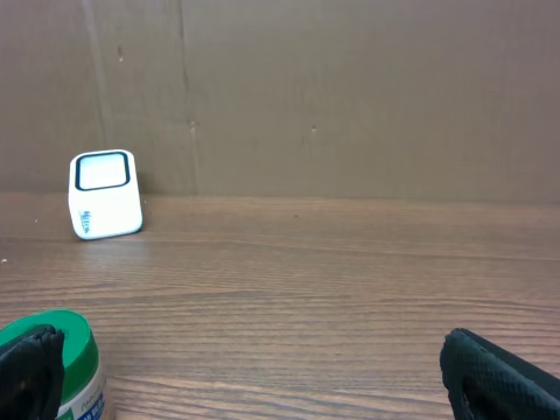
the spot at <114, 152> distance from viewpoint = 55.5 cm
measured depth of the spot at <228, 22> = 53.1 cm
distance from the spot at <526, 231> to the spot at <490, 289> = 17.4 cm
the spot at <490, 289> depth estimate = 41.8 cm
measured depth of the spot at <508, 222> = 56.2 cm
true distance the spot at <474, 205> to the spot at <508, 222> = 6.0 cm
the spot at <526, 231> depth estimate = 53.7 cm
